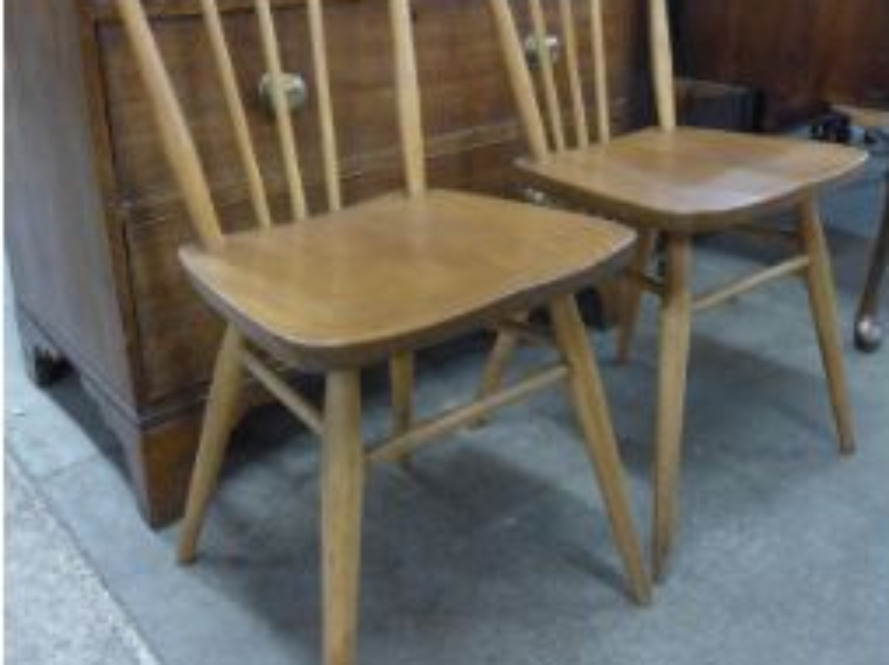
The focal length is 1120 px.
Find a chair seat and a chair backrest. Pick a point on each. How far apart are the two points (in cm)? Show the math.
Chair seat: pixel (397, 274), depth ≈ 105.5 cm
Chair backrest: pixel (218, 43), depth ≈ 113.9 cm
Offset across the image ≈ 29.8 cm
Depth offset = 113.9 - 105.5 = 8.4 cm
Total distance = √(offset across the image² + depth offset²) = √(29.8² + 8.4²) = 31.0 cm
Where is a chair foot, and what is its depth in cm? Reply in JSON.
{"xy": [341, 579], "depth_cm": 98.0}
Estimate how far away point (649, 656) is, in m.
1.184
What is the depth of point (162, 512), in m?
1.389
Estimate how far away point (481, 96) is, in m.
1.562
